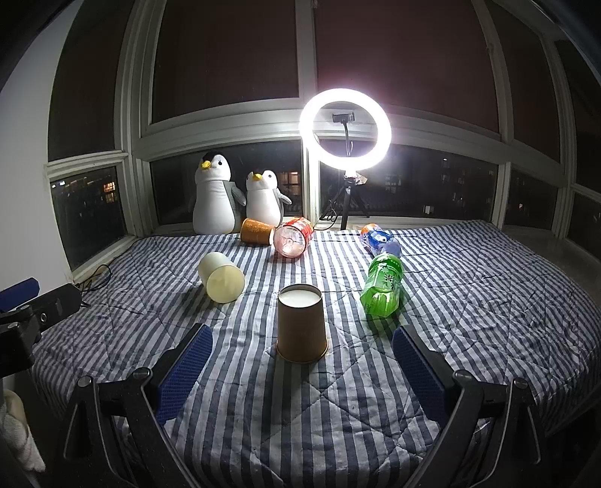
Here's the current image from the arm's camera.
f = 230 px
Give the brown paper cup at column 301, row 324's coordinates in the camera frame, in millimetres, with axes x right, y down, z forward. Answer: (-2, 77, 264)
